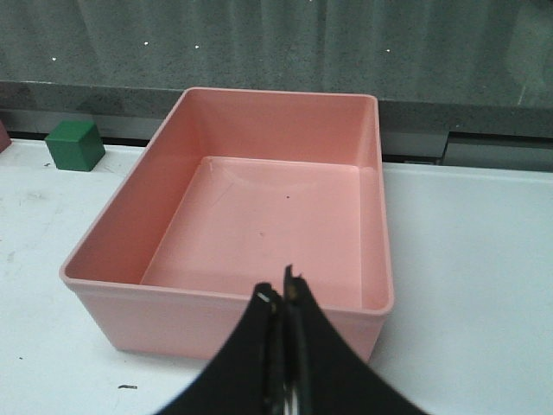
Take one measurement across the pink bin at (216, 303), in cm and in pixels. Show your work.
Physical size ≈ 24.0 cm
Edge pixels: (94, 222), (386, 224)
Size in pixels = √((386 - 94)² + (224 - 222)²) = 292 px
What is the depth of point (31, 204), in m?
0.53
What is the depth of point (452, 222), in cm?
49.2
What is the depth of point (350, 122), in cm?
53.8
